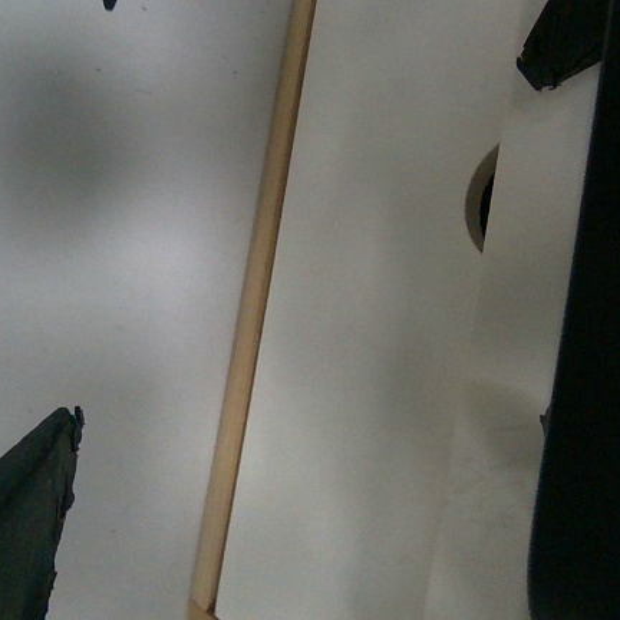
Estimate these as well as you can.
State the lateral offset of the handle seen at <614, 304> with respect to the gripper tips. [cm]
Right 3.5 cm

